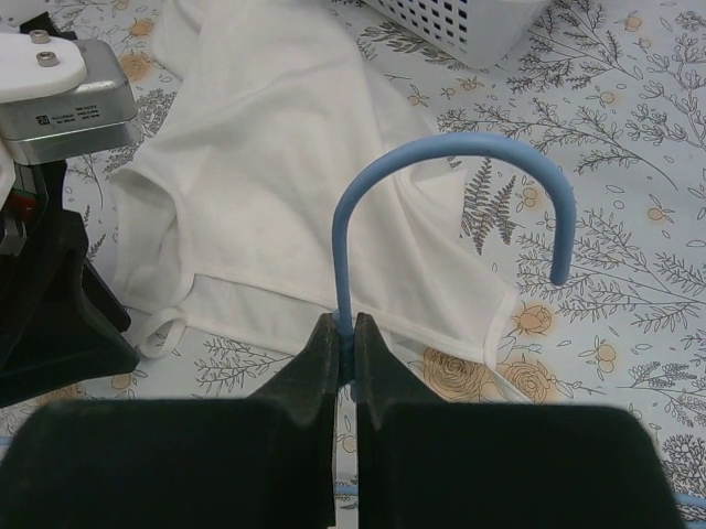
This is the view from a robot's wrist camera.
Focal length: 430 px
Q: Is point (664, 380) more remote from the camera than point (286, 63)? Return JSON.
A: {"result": false}
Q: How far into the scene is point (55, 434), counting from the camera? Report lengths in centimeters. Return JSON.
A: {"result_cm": 3.3}
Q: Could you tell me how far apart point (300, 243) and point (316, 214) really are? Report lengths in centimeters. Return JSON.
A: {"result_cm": 2.2}
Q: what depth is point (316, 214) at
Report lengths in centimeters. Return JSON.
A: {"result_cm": 29.4}
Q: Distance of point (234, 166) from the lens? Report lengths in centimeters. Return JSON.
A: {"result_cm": 31.0}
